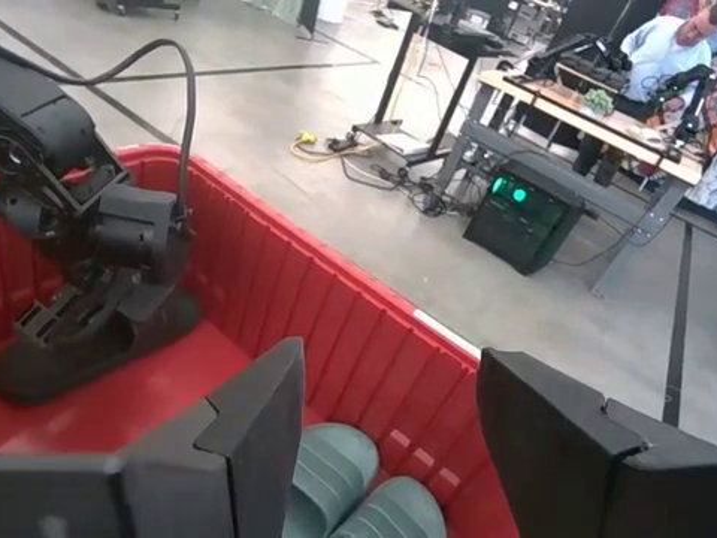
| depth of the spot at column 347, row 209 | 108.9 inches |
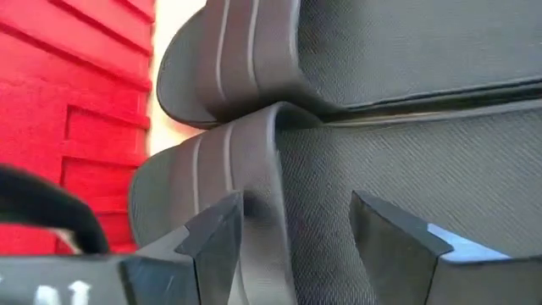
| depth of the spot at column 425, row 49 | 5.1 inches |
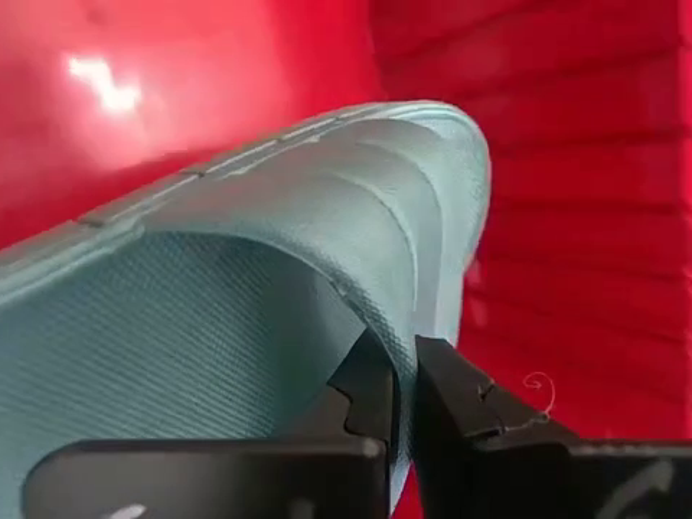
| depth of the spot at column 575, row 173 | 9.1 inches |
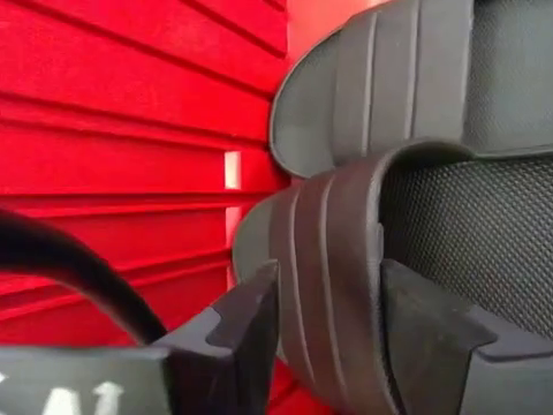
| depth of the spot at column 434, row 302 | 2.9 inches |
